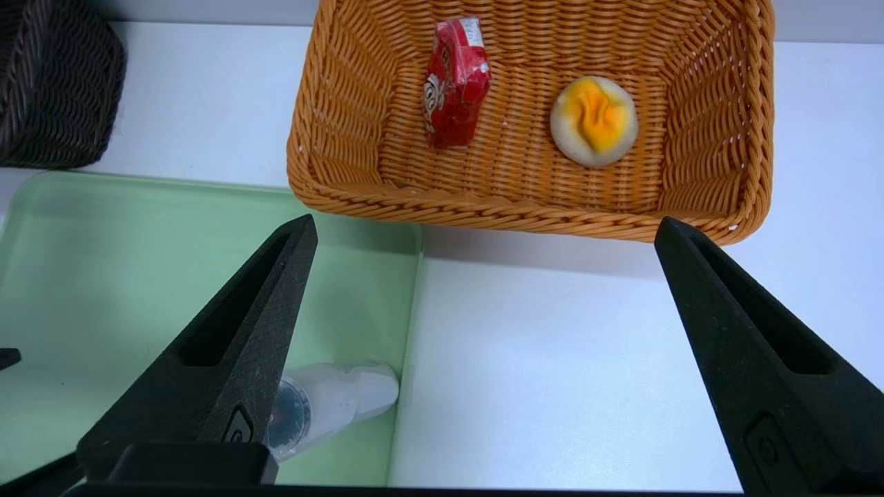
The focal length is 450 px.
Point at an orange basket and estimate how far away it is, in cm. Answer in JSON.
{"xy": [346, 139], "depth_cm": 33.6}
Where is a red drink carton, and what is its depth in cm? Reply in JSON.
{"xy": [454, 82], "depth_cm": 27.3}
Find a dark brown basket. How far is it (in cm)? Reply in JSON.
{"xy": [55, 82], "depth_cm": 35.7}
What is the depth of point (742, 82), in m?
0.278
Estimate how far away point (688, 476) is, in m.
0.303
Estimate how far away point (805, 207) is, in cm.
33.5
